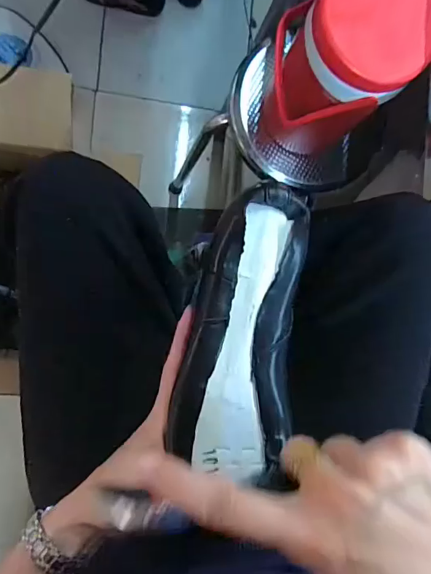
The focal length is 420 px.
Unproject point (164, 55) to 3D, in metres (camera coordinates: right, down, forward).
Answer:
(-0.137, -0.620, 1.152)

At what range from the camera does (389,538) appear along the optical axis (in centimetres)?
16.3

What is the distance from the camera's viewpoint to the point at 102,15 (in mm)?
1140

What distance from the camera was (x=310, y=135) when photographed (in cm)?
69.1

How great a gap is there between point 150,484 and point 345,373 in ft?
1.16

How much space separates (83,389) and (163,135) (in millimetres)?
885

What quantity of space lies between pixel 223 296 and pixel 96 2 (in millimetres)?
1171

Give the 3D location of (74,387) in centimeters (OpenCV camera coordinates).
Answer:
(-14.0, 10.1, 42.0)

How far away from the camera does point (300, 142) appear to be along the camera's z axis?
69.9 centimetres

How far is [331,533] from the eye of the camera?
16.6 cm

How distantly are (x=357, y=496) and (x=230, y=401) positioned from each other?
0.11m

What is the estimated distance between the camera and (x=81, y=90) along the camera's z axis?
1118mm

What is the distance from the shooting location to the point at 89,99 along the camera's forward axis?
1.12 m

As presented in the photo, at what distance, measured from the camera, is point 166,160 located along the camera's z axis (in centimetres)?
115.9

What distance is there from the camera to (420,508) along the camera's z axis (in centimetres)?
16.8

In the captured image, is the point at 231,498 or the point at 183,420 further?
the point at 183,420

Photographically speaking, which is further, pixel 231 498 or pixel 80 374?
pixel 80 374

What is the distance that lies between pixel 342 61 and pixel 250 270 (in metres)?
0.31

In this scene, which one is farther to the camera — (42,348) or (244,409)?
(42,348)

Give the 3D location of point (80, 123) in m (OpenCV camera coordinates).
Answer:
(-0.353, -0.428, 1.122)

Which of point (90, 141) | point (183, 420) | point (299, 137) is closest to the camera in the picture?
point (183, 420)

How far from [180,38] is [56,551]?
47.85 inches

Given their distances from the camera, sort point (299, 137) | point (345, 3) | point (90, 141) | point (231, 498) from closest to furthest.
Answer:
1. point (231, 498)
2. point (345, 3)
3. point (299, 137)
4. point (90, 141)
